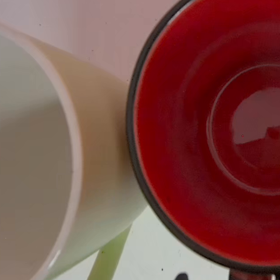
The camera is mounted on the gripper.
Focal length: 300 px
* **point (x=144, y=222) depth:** 8 inches
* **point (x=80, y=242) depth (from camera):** 4 inches
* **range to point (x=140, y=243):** 8 inches
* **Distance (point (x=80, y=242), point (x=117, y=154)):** 1 inch
